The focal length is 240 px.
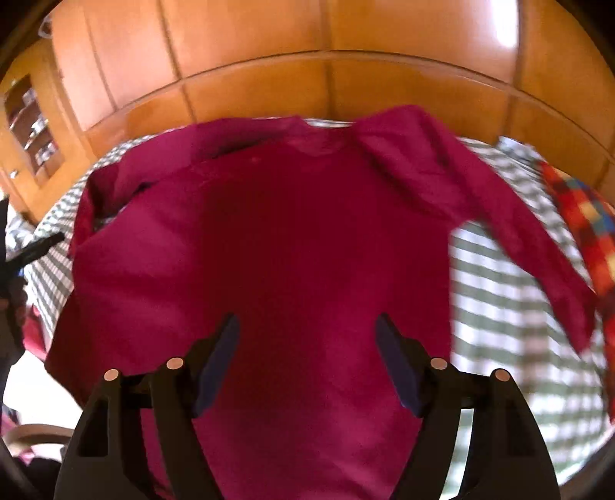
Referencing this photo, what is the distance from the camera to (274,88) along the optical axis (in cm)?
42.5

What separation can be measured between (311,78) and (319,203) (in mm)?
352

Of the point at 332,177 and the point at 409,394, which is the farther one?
the point at 332,177

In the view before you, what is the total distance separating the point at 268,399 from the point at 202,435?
5.8 cm

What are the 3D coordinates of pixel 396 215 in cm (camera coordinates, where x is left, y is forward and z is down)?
(-8.8, 22.5, -4.2)

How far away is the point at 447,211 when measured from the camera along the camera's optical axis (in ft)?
0.724

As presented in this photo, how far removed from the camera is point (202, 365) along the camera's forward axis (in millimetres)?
70

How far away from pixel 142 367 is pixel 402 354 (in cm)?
18.5

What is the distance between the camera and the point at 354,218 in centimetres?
22.4

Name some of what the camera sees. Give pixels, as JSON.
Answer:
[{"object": "red shirt", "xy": [291, 239]}]

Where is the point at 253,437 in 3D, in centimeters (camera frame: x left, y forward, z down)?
(3.7, 12.3, 11.9)

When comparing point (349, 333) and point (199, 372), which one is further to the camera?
point (349, 333)

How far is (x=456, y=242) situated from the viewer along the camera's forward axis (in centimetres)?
20.8

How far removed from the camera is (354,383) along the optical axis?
0.477 feet

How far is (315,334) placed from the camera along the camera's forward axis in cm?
16.5

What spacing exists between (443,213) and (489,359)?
0.503 feet

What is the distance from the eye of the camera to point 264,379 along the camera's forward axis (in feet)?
0.486
